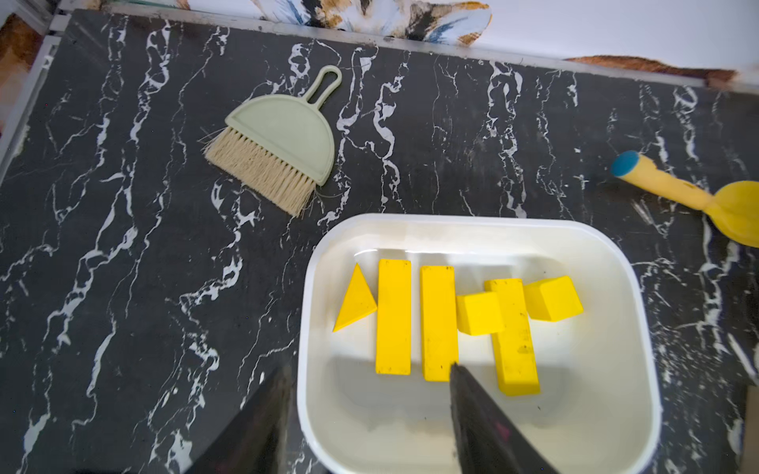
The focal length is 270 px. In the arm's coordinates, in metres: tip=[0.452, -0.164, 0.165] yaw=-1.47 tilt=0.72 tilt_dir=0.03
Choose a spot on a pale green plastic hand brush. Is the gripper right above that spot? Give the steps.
Pale green plastic hand brush: at (272, 147)
Going straight down, the gripper lands at: (361, 334)
Offset right in the picture ≈ -0.090 m
Offset up in the picture ≈ 0.169 m
Picture right, in the arm's axes = (cos(yaw), sin(yaw)) = (cos(-1.47), sin(-1.47)) = (0.101, -0.995)
Picture up, in the arm's axes = (-sin(yaw), cos(yaw)) = (0.995, 0.101)
Move = offset right · picture right + offset up · picture up = -0.090 · (0.101, -0.995) + 0.169 · (0.995, 0.101) = (0.159, 0.107) m
New position = tip + move = (0.452, -0.164) + (0.159, 0.107) = (0.611, -0.057) m
Distance to move = √(0.159² + 0.107²) = 0.192 m
Lined up (within 0.02 m)? 0.192 ≥ 0.02, so no
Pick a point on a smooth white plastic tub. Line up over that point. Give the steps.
Smooth white plastic tub: at (375, 422)
Going straight down, the gripper lands at: (361, 334)
Offset right in the picture ≈ 0.012 m
Offset up in the picture ≈ -0.063 m
Picture right, in the arm's axes = (cos(yaw), sin(yaw)) = (cos(-1.47), sin(-1.47)) = (0.101, -0.995)
Picture up, in the arm's axes = (-sin(yaw), cos(yaw)) = (0.995, 0.101)
Move = offset right · picture right + offset up · picture up = 0.012 · (0.101, -0.995) + (-0.063) · (0.995, 0.101) = (-0.061, -0.018) m
New position = tip + move = (0.452, -0.164) + (-0.061, -0.018) = (0.391, -0.182) m
Distance to move = √((-0.061)² + (-0.018)²) = 0.064 m
Lined up before moving (within 0.02 m)? 0.064 ≥ 0.02, so no
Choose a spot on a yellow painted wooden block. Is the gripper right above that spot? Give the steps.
Yellow painted wooden block: at (436, 277)
Going straight down, the gripper lands at: (361, 334)
Offset right in the picture ≈ 0.066 m
Offset up in the picture ≈ 0.046 m
Picture right, in the arm's axes = (cos(yaw), sin(yaw)) = (cos(-1.47), sin(-1.47)) = (0.101, -0.995)
Picture up, in the arm's axes = (-sin(yaw), cos(yaw)) = (0.995, 0.101)
Move = offset right · picture right + offset up · picture up = 0.066 · (0.101, -0.995) + 0.046 · (0.995, 0.101) = (0.052, -0.061) m
New position = tip + move = (0.452, -0.164) + (0.052, -0.061) = (0.504, -0.225) m
Distance to move = √(0.052² + (-0.061)²) = 0.080 m
Lined up (within 0.02 m)? 0.080 ≥ 0.02, so no
